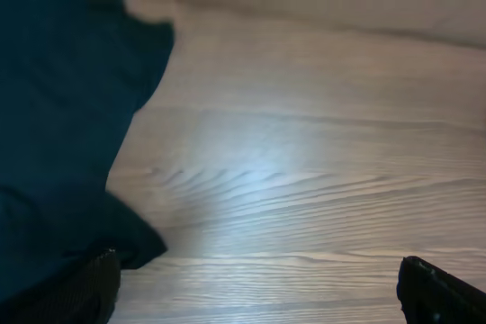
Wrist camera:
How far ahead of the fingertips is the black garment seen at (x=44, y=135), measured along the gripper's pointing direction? The black garment seen at (x=44, y=135) is 266 millimetres ahead.
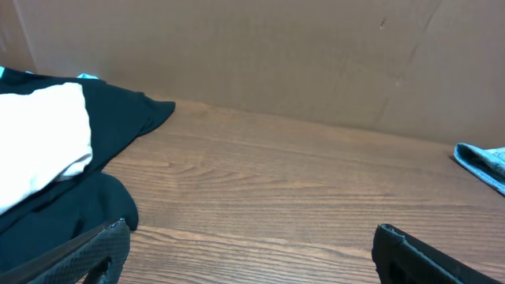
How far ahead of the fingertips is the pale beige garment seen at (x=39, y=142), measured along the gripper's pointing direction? The pale beige garment seen at (x=39, y=142) is 210 millimetres ahead.
